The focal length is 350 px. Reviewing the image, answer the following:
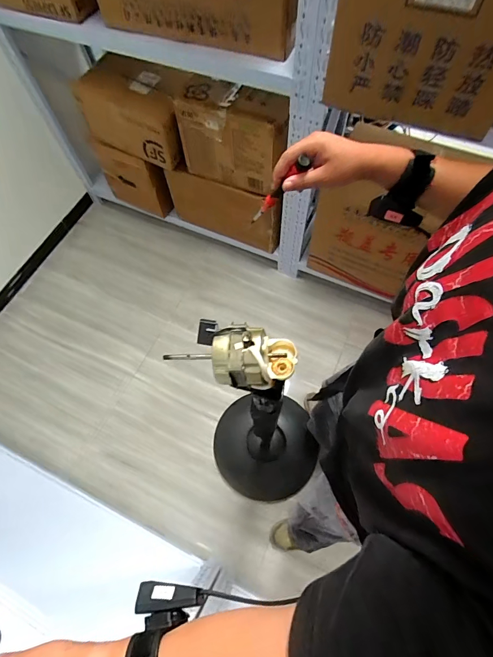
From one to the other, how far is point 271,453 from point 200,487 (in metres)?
0.30

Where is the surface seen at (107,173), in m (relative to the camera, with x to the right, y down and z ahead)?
(-0.637, -0.707, 1.594)

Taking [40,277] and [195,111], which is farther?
[40,277]

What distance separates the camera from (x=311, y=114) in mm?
992

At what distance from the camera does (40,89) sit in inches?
53.79

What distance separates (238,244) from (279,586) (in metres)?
1.35

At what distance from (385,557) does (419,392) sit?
0.408ft

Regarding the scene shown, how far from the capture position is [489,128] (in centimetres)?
80.8

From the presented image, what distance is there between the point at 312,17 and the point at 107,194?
1271 millimetres

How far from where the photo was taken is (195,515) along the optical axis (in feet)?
4.36

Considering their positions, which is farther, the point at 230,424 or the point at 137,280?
the point at 137,280

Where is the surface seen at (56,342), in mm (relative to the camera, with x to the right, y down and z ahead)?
(-873, 66, 1606)

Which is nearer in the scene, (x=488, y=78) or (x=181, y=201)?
(x=488, y=78)

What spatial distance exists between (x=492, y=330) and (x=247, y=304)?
1.47 meters

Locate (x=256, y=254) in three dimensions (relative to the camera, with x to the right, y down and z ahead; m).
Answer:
(0.050, -0.355, 1.677)

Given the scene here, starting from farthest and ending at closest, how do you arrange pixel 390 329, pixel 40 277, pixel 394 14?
pixel 40 277 > pixel 394 14 > pixel 390 329

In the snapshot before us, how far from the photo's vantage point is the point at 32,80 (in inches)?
52.07

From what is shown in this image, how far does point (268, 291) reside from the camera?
5.616ft

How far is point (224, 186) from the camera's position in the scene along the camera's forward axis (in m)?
1.38

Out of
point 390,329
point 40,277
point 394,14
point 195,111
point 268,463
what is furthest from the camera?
point 40,277

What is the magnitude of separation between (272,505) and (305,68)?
141.0 cm

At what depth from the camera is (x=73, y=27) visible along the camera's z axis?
41.35 inches

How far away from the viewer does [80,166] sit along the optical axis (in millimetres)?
1710
